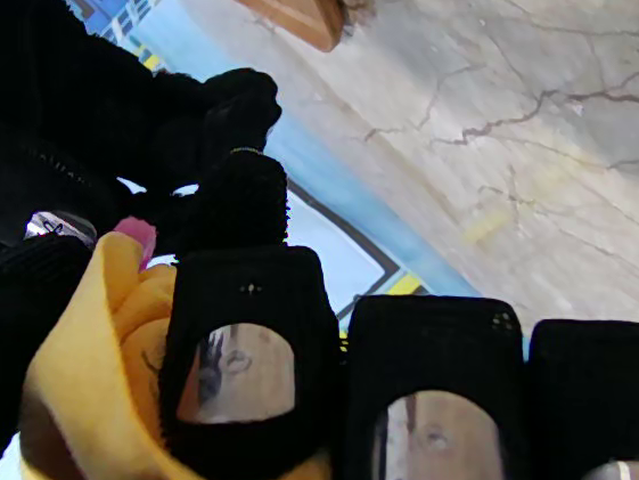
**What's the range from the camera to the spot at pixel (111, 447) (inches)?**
Roughly 3.5 in

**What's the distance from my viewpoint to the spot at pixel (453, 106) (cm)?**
Roughly 31.9 cm

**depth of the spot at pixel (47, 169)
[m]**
Roughly 0.126 m

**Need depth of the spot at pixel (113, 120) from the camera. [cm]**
Roughly 19.1 cm

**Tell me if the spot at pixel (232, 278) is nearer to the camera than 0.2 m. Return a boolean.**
True

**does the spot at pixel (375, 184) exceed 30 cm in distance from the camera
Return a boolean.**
True

